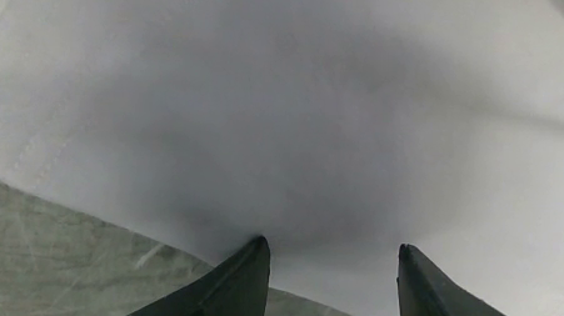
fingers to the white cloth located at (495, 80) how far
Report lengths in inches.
2.7
